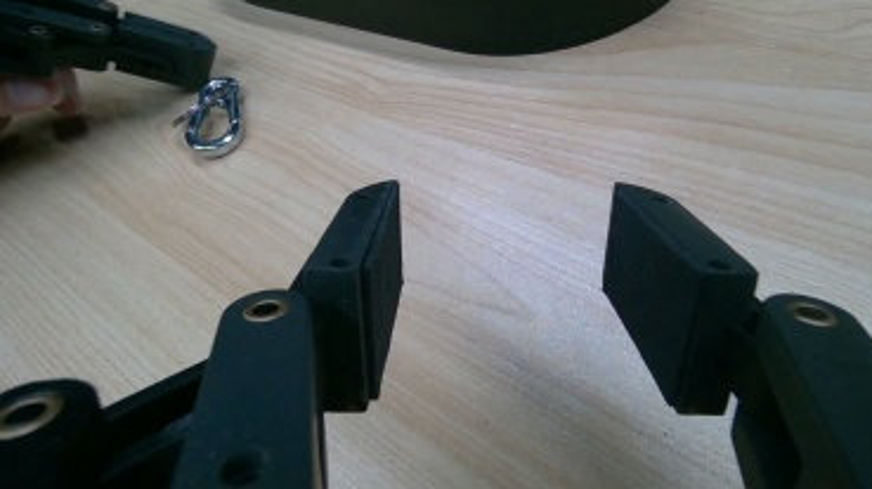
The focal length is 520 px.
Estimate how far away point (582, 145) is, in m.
0.178
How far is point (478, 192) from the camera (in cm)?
17.5
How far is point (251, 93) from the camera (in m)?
0.244
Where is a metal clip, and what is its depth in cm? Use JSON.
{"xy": [220, 93], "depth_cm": 24.0}
